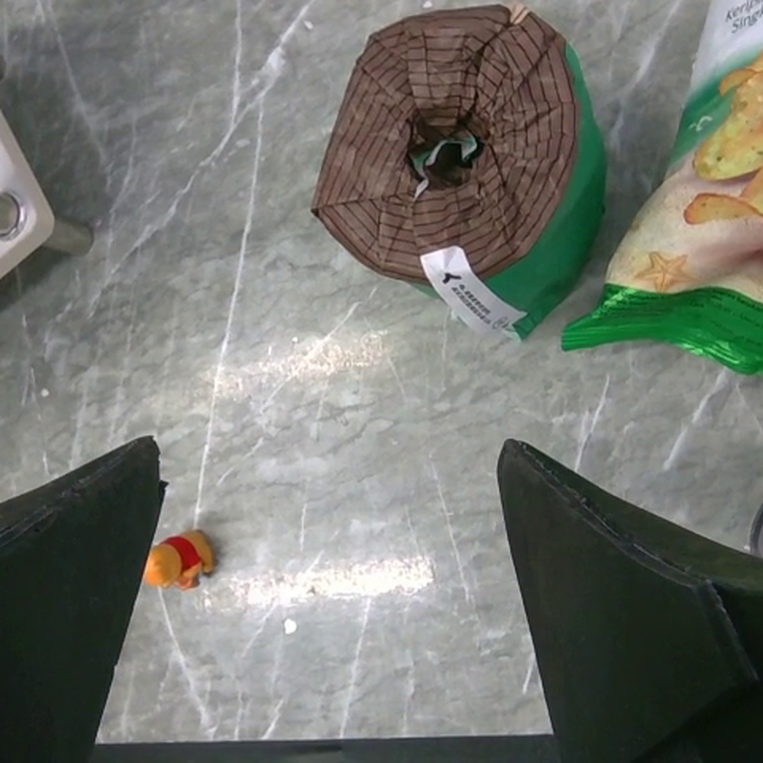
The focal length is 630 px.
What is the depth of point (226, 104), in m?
0.41
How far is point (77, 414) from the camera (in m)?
0.45
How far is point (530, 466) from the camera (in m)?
0.12
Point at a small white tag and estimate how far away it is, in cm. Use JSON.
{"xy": [453, 278], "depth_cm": 25.9}
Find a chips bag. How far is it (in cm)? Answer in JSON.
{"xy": [728, 269], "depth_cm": 25.7}
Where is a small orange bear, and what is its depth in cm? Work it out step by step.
Location: (185, 555)
Edge pixels: (169, 537), (186, 588)
Span in the image = √((186 - 169)² + (588 - 537)²) = 54 px
True span ≈ 3.5 cm
Distance from the camera = focal length · true span / span in the image = 630 · 3.5 / 54 = 40.8 cm
